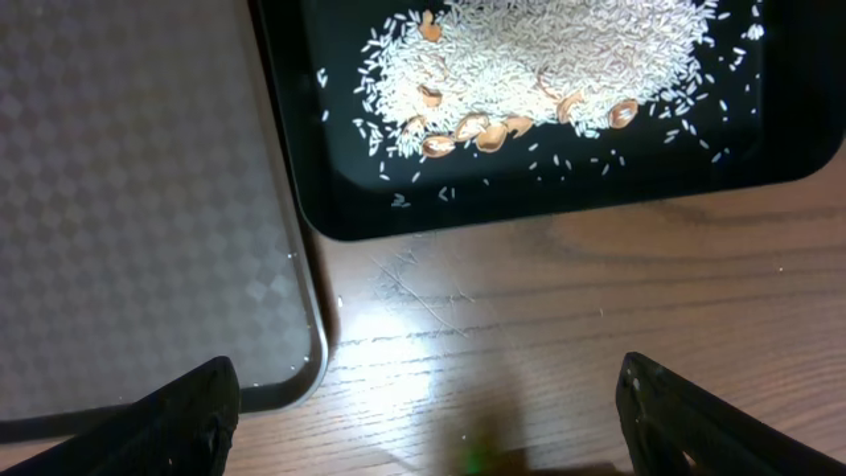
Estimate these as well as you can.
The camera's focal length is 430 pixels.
1. Quick one: lateral offset from the jaws to the black tray at [783, 140]?
Best guess: 205 mm to the right.
2. which way in the cam pic up or down so the jaws face the black tray at [783, 140]
That's a move up.
3. how far in front of the tool tip is the black tray at [783, 140], along the approach
That'd be 171 mm.
